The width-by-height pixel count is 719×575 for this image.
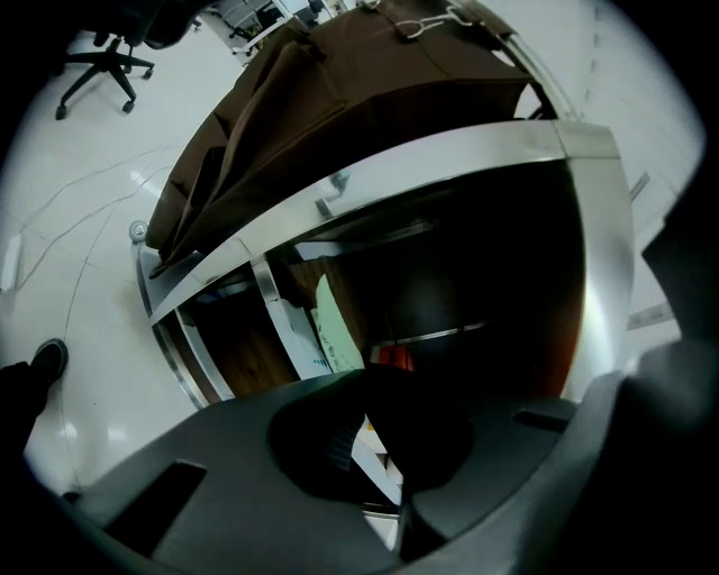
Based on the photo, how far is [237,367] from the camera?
319 millimetres

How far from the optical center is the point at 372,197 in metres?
0.082

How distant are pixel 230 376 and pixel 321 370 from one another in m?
0.300

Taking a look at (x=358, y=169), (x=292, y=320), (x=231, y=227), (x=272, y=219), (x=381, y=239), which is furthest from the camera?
(x=381, y=239)

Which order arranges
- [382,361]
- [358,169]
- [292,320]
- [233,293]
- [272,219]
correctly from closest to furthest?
1. [358,169]
2. [272,219]
3. [292,320]
4. [382,361]
5. [233,293]

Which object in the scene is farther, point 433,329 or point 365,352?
point 433,329

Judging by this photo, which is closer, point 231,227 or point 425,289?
point 231,227

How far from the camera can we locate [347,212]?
0.294ft

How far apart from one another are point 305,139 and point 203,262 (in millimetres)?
146

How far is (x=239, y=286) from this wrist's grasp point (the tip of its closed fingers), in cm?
44.1

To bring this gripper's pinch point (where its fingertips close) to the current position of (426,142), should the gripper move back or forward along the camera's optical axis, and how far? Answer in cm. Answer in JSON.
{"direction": "back", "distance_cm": 4.3}

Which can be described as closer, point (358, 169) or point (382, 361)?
point (358, 169)

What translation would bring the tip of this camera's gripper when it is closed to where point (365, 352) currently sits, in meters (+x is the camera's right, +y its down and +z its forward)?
(0.000, 0.065, 0.179)

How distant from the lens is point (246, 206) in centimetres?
14.7

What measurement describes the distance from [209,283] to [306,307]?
0.357ft

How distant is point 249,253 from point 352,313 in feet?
0.663

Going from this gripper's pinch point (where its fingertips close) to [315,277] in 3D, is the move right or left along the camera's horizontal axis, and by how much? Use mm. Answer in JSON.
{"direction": "left", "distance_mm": 64}

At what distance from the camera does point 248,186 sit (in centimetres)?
12.5

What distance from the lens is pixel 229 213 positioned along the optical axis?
0.152 meters

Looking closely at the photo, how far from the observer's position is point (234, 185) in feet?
0.410

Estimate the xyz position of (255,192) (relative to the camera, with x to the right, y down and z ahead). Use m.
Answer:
(-0.099, -0.088, 0.133)

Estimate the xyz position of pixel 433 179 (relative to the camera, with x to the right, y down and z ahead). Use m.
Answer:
(0.036, -0.053, 0.073)

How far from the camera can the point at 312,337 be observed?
0.556 ft

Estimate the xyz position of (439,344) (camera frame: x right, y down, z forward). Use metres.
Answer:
(0.274, 0.206, 0.543)

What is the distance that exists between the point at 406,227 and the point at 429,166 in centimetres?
43.4

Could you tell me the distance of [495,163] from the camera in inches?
2.42

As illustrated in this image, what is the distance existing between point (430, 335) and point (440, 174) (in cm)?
55.9
